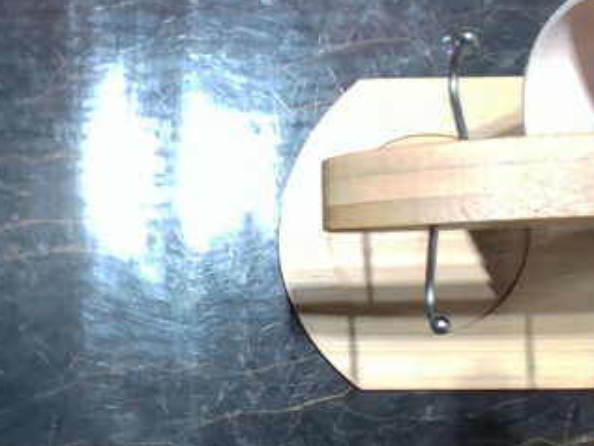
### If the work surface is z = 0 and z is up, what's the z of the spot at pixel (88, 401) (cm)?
It's 0.0 cm up.

